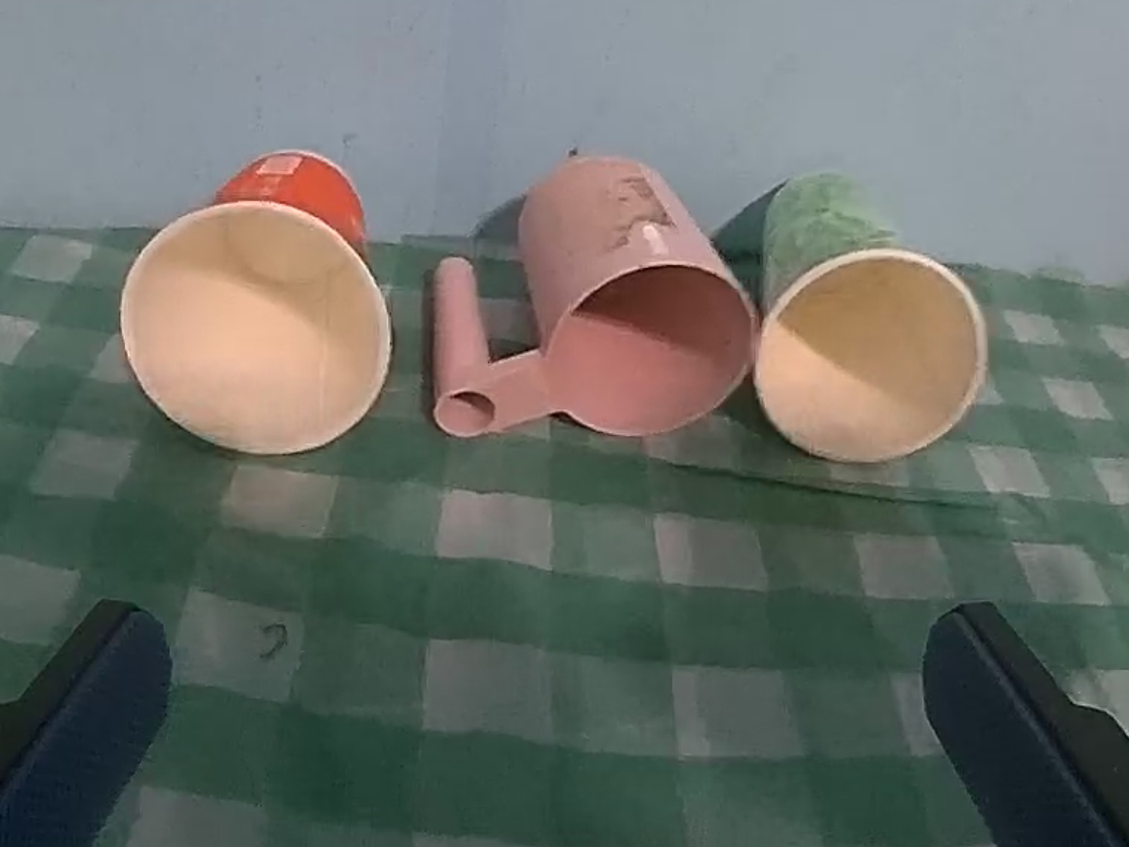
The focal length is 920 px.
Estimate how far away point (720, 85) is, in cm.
39.5
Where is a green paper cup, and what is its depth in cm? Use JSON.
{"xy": [873, 340], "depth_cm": 35.2}
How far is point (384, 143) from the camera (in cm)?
39.6
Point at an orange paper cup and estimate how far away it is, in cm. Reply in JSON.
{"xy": [253, 320], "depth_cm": 32.1}
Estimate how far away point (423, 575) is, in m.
0.27
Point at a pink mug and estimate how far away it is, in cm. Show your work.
Pixel: (641, 313)
Endpoints: (432, 296), (747, 296)
Apparent span = 747 - 432 = 315 px
Physical span ≈ 12.1 cm
Distance = focal length * physical span / apparent span = 920 * 12.1 / 315 = 35.3 cm
